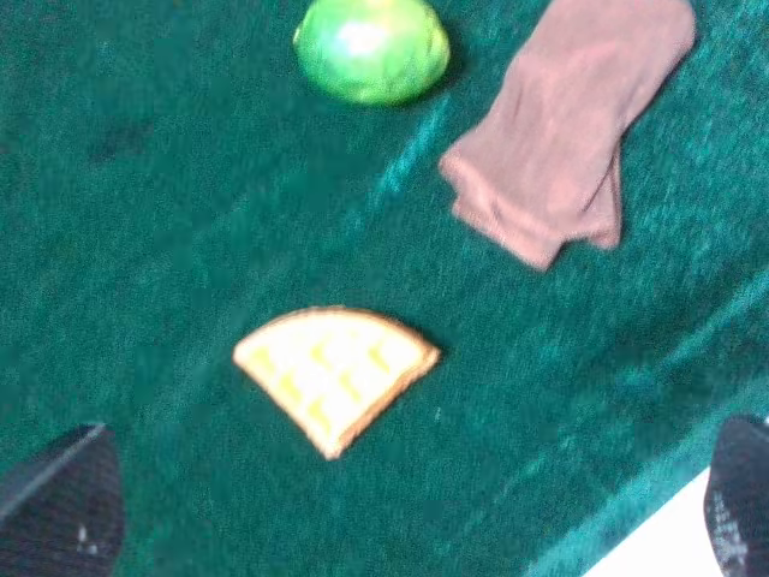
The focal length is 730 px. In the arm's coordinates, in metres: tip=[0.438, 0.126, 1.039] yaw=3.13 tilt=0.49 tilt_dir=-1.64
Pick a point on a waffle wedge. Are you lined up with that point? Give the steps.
Waffle wedge: at (337, 373)
Going straight down, the gripper lands at: (380, 389)
Offset right in the image ≈ -0.025 m
Offset up in the image ≈ 0.010 m
Image right, in the arm's axes = (cos(yaw), sin(yaw)) = (cos(3.13), sin(3.13)) = (-1.000, 0.012)
Image up, in the arm's axes = (-sin(yaw), cos(yaw)) = (-0.012, -1.000)
Move = offset right × image right + offset up × image up = -0.025 × (-1.000, 0.012) + 0.010 × (-0.012, -1.000) = (0.025, -0.010) m
New position = tip + move = (0.438, 0.126) + (0.025, -0.010) = (0.463, 0.116) m
Length of the move = √(0.025² + (-0.010)²) = 0.027 m
Lined up (within 0.02 m)? 0.027 ≥ 0.02, so no
